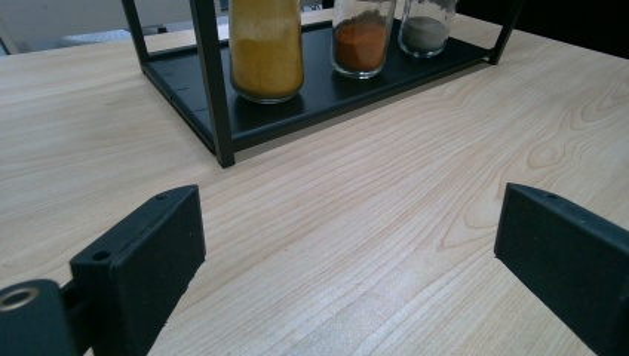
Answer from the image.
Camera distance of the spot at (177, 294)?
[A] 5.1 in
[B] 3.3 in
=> [B]
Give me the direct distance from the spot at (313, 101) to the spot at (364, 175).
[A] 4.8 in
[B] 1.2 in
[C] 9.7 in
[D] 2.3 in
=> [A]
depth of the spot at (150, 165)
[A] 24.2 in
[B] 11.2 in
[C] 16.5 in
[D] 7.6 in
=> [B]
